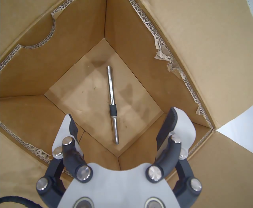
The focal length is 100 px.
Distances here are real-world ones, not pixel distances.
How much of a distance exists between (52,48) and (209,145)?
320mm

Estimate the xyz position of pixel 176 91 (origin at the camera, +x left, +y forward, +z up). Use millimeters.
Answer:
(-98, 177, 24)

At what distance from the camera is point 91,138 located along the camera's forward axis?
0.27 metres

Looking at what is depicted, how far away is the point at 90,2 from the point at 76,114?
0.24m

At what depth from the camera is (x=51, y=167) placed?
72mm

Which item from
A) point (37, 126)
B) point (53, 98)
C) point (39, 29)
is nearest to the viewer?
point (39, 29)

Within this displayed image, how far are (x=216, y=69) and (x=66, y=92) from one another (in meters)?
0.32

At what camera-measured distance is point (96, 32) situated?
19.9cm

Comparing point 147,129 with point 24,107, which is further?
point 147,129

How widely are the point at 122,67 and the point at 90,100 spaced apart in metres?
0.13

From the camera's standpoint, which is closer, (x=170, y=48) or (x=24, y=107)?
(x=170, y=48)

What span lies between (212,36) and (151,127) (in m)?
0.26

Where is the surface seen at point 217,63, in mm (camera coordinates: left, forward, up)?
(-137, 129, 61)

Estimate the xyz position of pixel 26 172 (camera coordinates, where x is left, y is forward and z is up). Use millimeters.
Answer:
(114, 102, -78)

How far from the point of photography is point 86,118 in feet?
0.89

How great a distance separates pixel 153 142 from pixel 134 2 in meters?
0.29

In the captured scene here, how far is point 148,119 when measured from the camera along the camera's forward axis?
1.027 ft

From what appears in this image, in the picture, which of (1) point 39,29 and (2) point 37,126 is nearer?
(1) point 39,29

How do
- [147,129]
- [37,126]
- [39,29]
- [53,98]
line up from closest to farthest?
1. [39,29]
2. [37,126]
3. [53,98]
4. [147,129]

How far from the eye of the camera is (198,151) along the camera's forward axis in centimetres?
17.5

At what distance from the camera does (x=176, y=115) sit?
8.8cm

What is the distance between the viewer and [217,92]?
0.473 ft

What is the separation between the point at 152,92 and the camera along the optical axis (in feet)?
0.90
